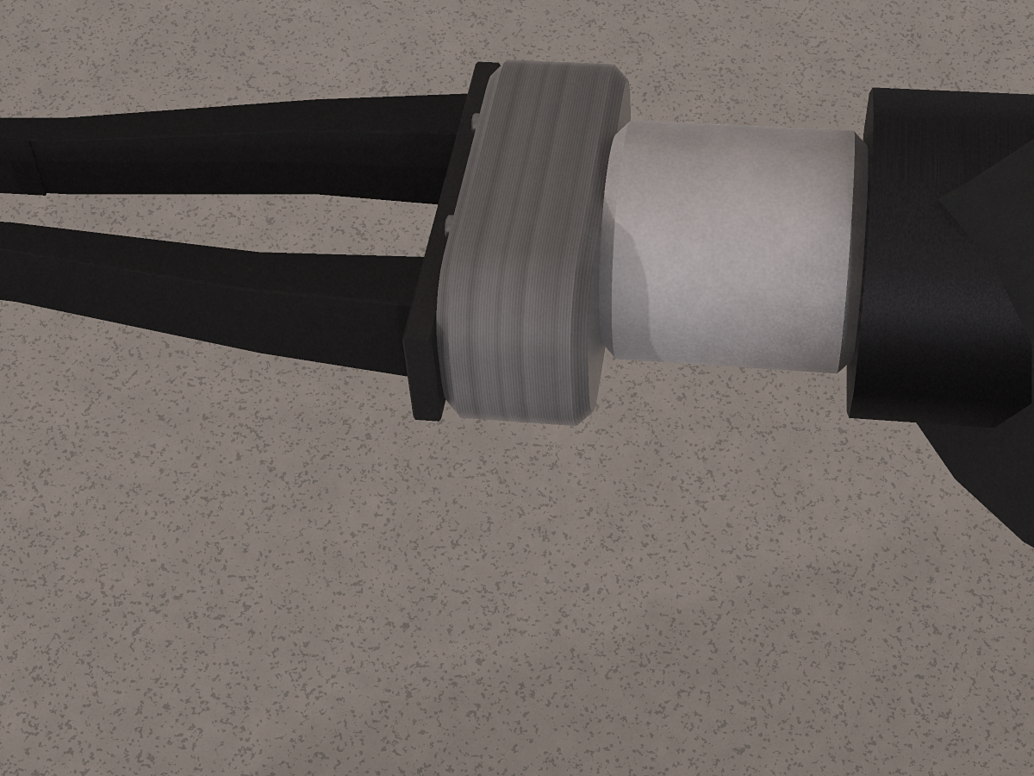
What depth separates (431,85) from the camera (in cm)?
206.9

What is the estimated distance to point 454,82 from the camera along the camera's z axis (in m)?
2.072

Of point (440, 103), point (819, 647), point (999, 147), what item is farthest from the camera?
point (819, 647)

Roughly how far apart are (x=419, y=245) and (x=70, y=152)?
1521 mm

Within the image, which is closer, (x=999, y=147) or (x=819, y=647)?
(x=999, y=147)

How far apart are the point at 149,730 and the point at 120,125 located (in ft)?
4.205

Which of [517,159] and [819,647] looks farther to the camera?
[819,647]

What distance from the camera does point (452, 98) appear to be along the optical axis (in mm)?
416

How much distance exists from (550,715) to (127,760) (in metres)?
0.377

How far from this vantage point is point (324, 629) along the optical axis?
168.1 centimetres

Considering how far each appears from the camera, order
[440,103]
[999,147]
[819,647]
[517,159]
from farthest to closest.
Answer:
[819,647] > [440,103] > [517,159] > [999,147]

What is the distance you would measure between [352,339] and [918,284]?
4.57 inches

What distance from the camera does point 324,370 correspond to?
184.6cm

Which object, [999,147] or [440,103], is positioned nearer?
[999,147]

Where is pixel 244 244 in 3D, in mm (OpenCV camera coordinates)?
(-291, -153, 1939)

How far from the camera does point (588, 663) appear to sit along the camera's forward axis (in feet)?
5.451

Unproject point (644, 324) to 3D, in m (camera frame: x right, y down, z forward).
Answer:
(0.026, -0.013, 0.377)

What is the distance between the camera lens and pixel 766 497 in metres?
1.760

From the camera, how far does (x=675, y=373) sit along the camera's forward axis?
1.843 m

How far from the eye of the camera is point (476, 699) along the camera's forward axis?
1.641 metres

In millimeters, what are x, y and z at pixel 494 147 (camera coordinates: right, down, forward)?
(-5, -51, 386)

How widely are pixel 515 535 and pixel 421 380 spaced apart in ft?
4.514

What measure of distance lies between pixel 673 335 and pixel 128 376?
1.525 m
